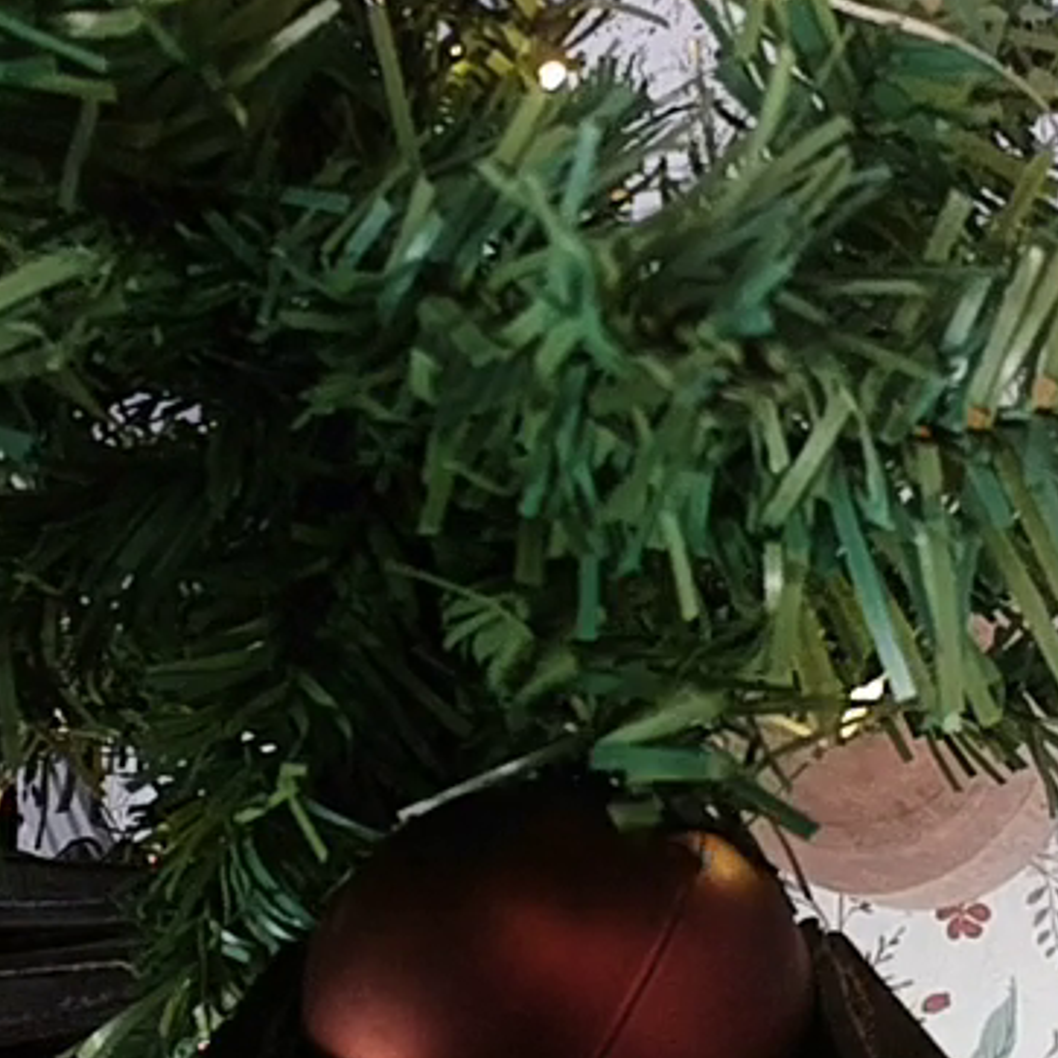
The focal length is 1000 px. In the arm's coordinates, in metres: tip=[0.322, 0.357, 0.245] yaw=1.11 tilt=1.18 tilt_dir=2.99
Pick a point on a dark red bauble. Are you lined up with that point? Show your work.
Dark red bauble: at (552, 995)
Going straight down, the gripper lands at: (566, 986)
Offset right in the image ≈ 0.017 m
Offset up in the image ≈ -0.005 m
Image right, in the arm's axes = (cos(yaw), sin(yaw)) = (cos(1.11), sin(1.11)) = (0.445, 0.896)
Image up, in the arm's axes = (-sin(yaw), cos(yaw)) = (-0.896, 0.445)
Move = offset right × image right + offset up × image up = 0.017 × (0.445, 0.896) + (-0.005) × (-0.896, 0.445) = (0.012, 0.013) m
Goal = tip + move = (0.322, 0.357) + (0.012, 0.013) = (0.334, 0.370) m
Length of the move = √(0.012² + 0.013²) = 0.018 m
Lined up (within 0.02 m)? 0.018 < 0.02, so yes
